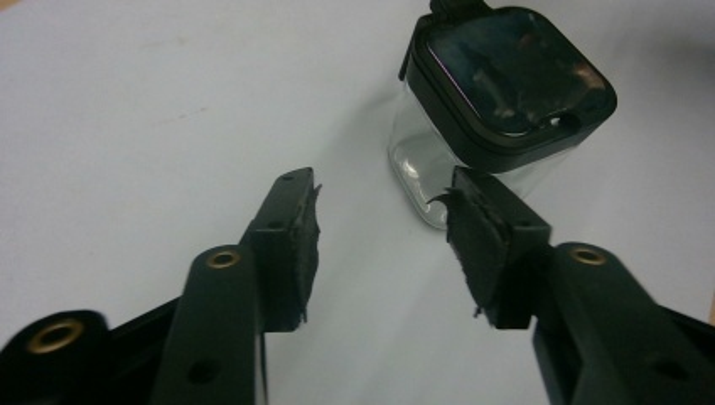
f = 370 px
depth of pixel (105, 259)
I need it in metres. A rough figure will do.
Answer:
0.19 m
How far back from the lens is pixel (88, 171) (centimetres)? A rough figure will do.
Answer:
21 cm
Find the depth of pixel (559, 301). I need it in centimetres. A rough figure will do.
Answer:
7 cm
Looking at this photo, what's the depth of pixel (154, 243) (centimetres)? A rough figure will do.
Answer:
20 cm
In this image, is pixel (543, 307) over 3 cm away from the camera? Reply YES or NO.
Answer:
YES
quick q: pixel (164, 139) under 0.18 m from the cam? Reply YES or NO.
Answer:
NO
